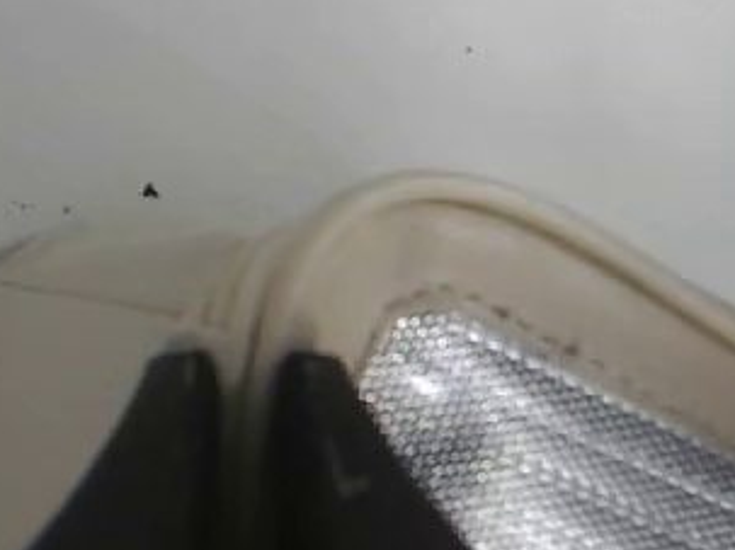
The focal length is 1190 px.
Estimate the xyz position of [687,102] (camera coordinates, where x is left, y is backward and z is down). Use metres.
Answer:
(-0.085, -0.332, -0.047)

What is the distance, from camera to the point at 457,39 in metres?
0.303

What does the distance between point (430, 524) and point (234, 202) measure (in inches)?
7.66

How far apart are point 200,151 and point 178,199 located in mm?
13

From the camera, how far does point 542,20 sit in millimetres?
314

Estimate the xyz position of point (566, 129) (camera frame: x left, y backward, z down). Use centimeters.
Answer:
(-5.1, -31.6, -3.8)

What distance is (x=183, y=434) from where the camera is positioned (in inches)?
3.91

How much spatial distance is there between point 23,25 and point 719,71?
19.0cm

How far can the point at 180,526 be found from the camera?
0.087 metres

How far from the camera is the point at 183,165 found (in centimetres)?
27.3

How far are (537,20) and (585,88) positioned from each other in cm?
2.2

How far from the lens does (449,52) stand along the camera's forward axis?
0.992 ft

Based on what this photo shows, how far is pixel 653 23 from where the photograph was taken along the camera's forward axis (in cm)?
32.8

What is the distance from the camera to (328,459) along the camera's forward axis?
0.097 metres

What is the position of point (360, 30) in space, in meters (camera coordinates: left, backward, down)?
(0.001, -0.292, -0.060)

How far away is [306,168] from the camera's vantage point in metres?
0.286
